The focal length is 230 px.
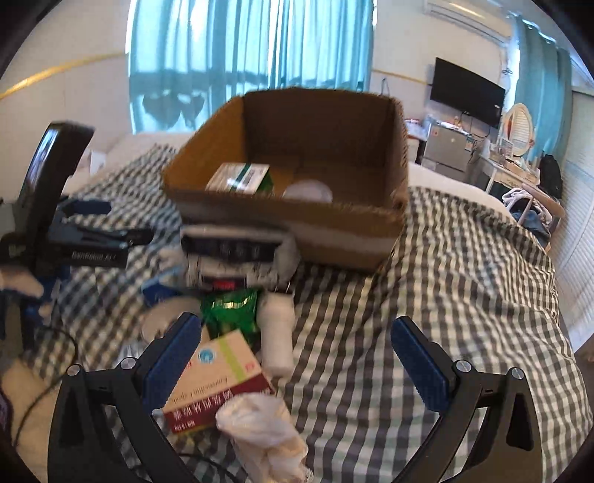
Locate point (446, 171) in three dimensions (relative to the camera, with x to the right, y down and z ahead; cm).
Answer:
(115.5, -60.5, 143.2)

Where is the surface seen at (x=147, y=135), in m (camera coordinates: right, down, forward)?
(-0.573, -0.433, 0.654)

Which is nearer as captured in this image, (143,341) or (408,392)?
(408,392)

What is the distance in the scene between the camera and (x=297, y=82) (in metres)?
1.795

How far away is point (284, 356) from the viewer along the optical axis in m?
0.209

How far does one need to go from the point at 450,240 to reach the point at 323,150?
26.4 cm

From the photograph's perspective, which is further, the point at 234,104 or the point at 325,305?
the point at 234,104

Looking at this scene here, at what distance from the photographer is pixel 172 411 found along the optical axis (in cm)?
14.5

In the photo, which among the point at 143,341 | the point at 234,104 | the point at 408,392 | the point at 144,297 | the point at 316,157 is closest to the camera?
the point at 408,392

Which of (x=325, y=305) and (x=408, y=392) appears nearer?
(x=408, y=392)

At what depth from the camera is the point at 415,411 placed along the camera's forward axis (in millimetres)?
134

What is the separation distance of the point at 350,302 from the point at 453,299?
124mm

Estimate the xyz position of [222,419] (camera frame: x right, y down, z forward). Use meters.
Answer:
(-0.055, 0.125, 0.127)

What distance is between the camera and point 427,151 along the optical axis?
1.404 meters

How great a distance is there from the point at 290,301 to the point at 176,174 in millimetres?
210

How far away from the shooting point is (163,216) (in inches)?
13.42

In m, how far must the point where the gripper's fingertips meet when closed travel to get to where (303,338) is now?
0.127

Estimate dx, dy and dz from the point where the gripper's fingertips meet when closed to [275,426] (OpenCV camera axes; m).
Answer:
(-0.017, 0.093, 0.000)

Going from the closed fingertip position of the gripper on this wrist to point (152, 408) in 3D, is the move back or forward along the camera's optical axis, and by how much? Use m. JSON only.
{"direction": "back", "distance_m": 0.078}

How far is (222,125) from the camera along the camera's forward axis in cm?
30.3

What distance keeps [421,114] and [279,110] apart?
188.2 centimetres

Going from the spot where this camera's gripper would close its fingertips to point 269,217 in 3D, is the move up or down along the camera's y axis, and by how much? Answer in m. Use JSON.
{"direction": "up", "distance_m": 0.066}

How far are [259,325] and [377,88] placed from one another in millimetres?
2119

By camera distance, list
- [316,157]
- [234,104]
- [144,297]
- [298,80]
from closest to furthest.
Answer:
1. [144,297]
2. [234,104]
3. [316,157]
4. [298,80]

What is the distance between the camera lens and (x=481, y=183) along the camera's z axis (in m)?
1.439

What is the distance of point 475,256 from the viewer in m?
0.258

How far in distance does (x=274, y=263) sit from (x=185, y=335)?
14.6 centimetres
